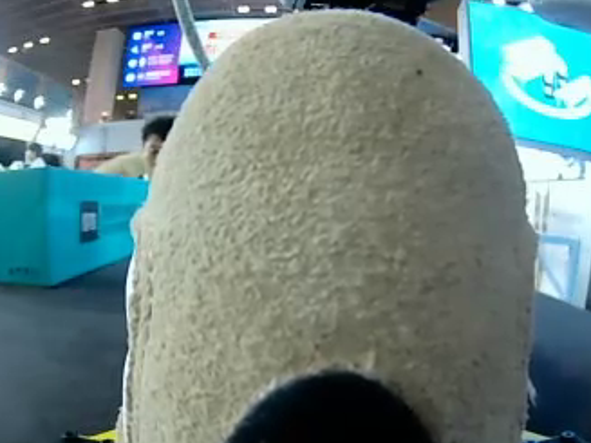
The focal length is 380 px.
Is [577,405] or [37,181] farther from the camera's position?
[37,181]

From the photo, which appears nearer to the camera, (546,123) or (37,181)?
(37,181)

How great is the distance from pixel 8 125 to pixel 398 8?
319.51 inches

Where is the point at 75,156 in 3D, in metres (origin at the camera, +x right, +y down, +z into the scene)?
(-4.069, -1.317, 6.193)

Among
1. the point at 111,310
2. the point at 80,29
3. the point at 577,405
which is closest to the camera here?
the point at 577,405

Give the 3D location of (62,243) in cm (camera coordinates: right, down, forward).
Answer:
(-28.6, 1.7, 40.6)

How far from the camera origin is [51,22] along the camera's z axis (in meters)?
5.942

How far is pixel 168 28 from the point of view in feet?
23.458

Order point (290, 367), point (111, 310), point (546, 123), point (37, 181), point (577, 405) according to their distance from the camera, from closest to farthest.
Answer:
1. point (290, 367)
2. point (577, 405)
3. point (111, 310)
4. point (37, 181)
5. point (546, 123)

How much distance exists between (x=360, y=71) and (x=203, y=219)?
0.028 meters

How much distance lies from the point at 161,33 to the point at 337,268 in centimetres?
864.0

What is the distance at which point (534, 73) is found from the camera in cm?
135.2

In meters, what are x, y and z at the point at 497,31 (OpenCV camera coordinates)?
(0.863, -0.877, 1.377)

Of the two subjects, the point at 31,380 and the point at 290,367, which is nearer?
the point at 290,367

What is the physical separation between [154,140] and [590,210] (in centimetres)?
217.6

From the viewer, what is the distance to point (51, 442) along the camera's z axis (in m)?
0.120

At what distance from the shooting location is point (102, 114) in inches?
259.76

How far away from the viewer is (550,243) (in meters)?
2.139

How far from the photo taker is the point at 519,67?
1.366 meters

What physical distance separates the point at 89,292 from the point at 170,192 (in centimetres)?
39.6

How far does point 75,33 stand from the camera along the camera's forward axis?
6163mm

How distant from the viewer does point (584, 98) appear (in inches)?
51.34

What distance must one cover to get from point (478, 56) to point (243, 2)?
7091mm
